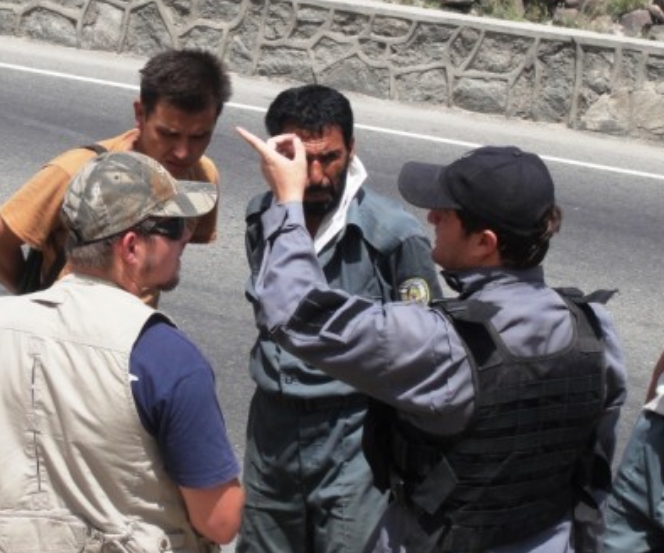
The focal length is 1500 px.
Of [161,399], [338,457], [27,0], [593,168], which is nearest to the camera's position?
[161,399]

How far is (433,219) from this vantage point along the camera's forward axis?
11.2ft

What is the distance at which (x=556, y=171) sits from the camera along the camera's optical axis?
1066cm

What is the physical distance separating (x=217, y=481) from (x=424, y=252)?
4.64 feet

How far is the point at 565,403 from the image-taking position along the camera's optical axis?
3.30 metres

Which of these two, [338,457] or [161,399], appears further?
[338,457]

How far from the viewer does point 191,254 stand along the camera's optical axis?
8390 mm

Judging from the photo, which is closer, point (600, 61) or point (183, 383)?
point (183, 383)

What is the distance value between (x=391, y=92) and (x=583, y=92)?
1561mm

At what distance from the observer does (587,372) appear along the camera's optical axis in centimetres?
334

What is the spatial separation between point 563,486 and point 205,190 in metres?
1.06

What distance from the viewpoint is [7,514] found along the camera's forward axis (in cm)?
307

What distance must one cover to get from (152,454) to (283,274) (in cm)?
46

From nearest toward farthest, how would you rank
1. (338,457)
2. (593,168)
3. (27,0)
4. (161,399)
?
(161,399) → (338,457) → (593,168) → (27,0)

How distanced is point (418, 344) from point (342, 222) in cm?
119

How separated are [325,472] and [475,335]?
109cm

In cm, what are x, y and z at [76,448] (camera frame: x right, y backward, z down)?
(-51, -303, 35)

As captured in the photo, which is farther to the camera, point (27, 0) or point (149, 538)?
point (27, 0)

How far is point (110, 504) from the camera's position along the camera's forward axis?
308 cm

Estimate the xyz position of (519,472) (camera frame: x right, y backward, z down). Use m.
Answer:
(0.41, -3.27, 0.43)

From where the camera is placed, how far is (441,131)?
11.6m

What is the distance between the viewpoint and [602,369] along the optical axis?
3.40 metres

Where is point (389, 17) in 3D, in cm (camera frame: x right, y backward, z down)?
(46, -1211, -208)
